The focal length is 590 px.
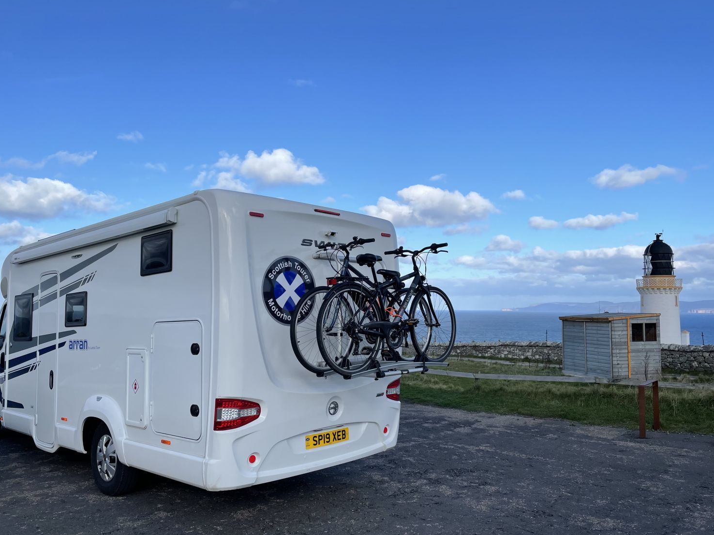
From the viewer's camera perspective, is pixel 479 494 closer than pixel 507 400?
Yes

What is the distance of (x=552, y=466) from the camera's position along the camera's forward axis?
6.79m

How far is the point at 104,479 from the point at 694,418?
8.69 meters

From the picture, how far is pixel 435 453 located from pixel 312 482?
192 cm

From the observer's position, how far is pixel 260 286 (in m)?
4.81

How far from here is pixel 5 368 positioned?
25.3 ft

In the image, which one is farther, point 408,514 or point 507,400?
point 507,400

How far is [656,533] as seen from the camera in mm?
4708

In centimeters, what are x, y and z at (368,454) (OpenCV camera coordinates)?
(11, 181, 564)

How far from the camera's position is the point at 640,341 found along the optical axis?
53.3 ft

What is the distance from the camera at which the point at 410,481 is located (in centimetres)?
618

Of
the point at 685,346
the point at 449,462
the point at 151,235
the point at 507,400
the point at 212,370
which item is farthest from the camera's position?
the point at 685,346

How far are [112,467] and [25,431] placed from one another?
219 cm

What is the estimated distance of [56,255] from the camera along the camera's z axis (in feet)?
22.1

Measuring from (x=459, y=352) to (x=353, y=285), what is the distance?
23.1 meters

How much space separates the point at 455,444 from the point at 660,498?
2.85m

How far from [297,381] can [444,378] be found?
10.2m

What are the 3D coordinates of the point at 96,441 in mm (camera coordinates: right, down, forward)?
(-2599, 1747, 5812)

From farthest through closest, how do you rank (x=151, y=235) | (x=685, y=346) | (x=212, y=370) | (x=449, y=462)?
(x=685, y=346) → (x=449, y=462) → (x=151, y=235) → (x=212, y=370)

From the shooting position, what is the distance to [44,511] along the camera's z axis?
5.27 meters

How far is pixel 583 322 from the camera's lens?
1688 centimetres

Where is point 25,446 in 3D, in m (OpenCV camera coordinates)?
(-4.59, 2.48, 8.05)

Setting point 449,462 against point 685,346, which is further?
point 685,346
